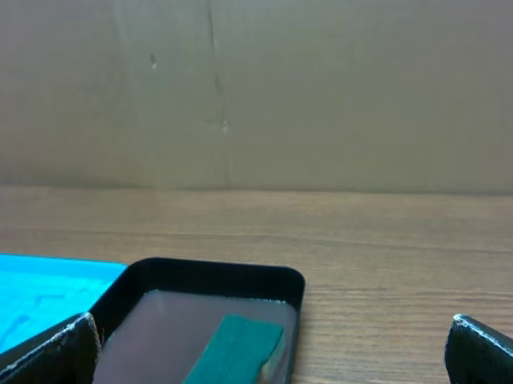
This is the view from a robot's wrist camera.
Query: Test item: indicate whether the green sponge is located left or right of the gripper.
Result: left
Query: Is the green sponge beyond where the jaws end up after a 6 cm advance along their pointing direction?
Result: yep
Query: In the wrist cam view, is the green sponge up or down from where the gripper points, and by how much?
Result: down 15.6 cm
